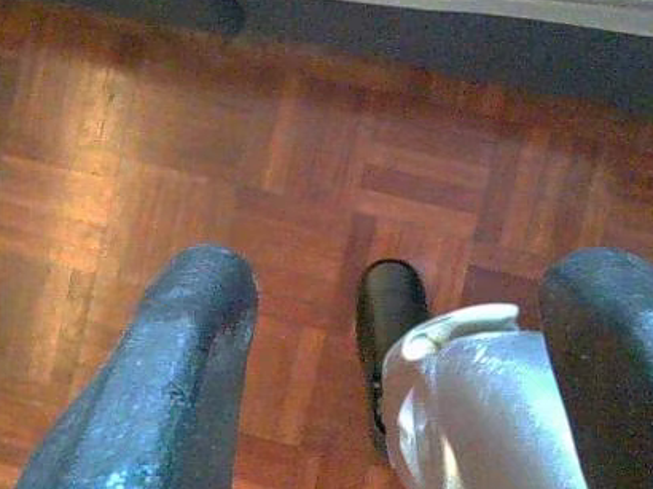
Question: Tell me the distance between point 446,233 and point 574,290. Give it in mm.
Answer: I get 581 mm.

Question: Checking: how far is point 446,233 from my camera right now? Give it in mm.
Answer: The camera is 667 mm from point 446,233.

Question: camera to point 574,290 distance pls
Give it in mm.
Answer: Approximately 93 mm.

